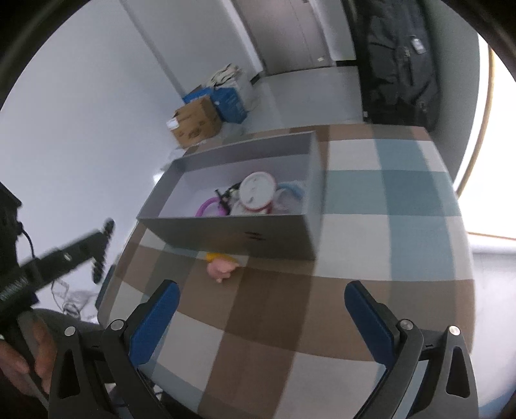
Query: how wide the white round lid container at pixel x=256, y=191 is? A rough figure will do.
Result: Around 4 cm.
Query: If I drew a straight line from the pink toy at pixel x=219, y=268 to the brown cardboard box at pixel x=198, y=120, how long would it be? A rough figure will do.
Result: Around 109 cm.
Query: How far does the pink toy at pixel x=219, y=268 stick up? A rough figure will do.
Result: Around 2 cm.
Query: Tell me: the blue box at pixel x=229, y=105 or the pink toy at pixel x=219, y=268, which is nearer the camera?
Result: The pink toy.
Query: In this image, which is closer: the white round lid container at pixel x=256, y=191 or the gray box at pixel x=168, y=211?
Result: The white round lid container.
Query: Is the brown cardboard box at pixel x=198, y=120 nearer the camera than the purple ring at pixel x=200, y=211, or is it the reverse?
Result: The purple ring.
